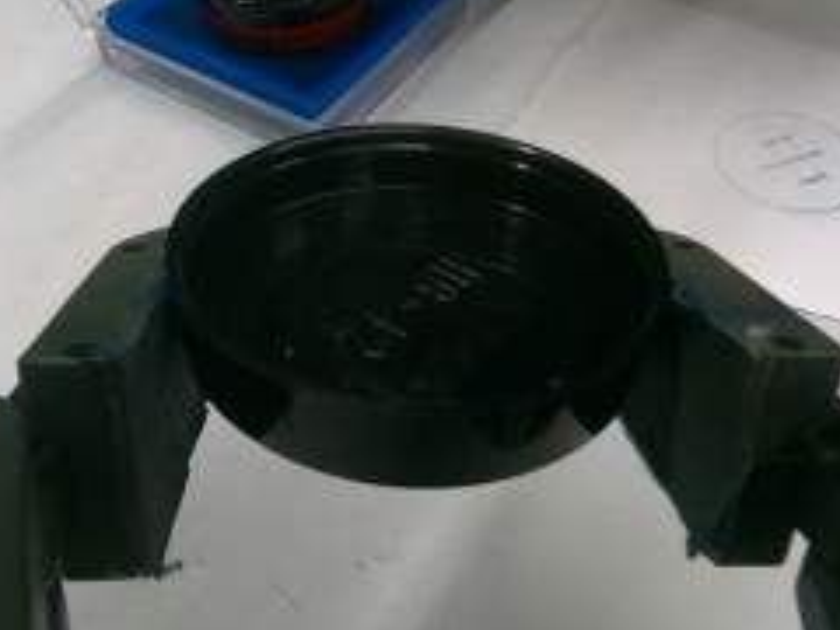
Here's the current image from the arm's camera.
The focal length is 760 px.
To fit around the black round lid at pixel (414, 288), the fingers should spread 6 cm.
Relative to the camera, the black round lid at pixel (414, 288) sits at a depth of 11 cm.
